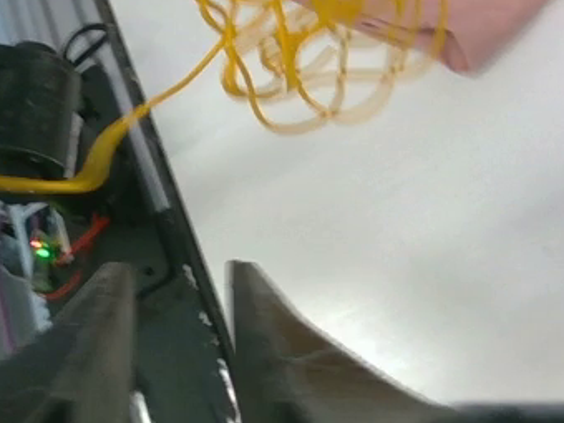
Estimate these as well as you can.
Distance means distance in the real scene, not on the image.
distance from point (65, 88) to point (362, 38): 20.0 cm
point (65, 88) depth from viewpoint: 42.3 cm
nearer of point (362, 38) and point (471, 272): point (471, 272)
